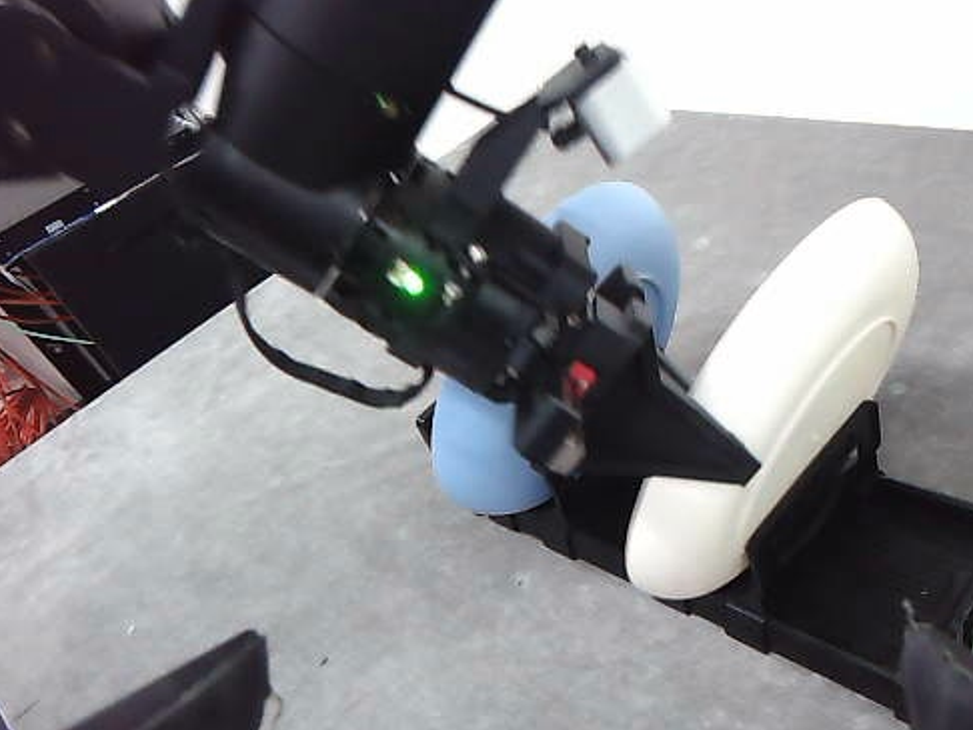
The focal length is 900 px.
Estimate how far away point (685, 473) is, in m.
0.347
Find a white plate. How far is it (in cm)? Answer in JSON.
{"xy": [789, 383], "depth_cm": 33.8}
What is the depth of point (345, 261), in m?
0.306
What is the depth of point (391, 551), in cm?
57.7
